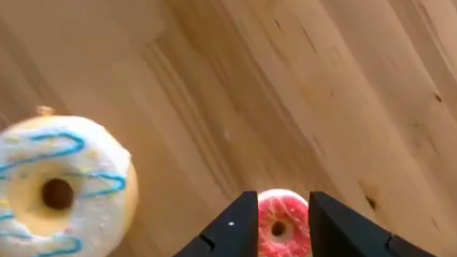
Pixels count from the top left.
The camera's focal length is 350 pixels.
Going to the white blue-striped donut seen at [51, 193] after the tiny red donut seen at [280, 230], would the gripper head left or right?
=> Left.
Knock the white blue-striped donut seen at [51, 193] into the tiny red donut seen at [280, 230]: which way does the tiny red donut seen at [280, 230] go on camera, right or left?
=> Right.
